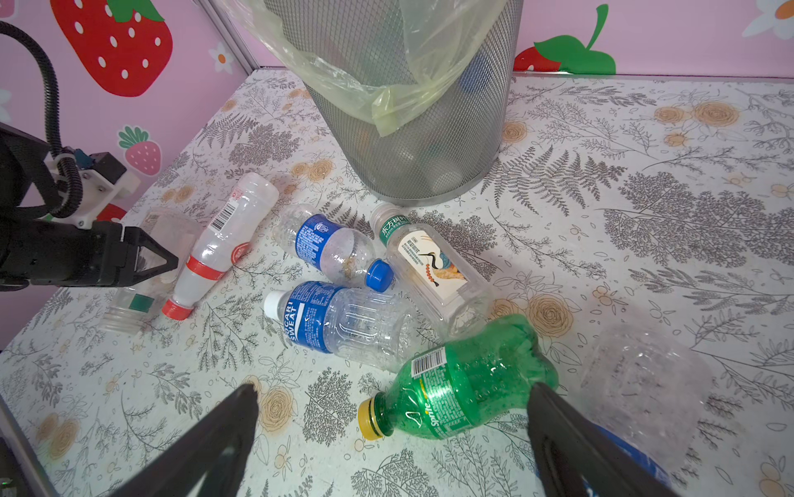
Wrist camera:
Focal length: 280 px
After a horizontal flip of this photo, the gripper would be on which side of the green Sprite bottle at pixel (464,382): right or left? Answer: right
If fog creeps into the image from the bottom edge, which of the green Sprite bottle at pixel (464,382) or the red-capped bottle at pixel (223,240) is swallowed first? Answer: the green Sprite bottle
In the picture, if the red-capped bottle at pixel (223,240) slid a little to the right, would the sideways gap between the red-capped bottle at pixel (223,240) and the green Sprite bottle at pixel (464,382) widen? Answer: no
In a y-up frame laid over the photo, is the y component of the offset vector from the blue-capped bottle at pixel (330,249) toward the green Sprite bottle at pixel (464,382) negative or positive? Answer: negative
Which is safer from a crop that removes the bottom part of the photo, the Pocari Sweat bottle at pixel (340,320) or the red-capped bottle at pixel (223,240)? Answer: the red-capped bottle
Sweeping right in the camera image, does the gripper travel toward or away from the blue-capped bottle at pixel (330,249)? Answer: away from
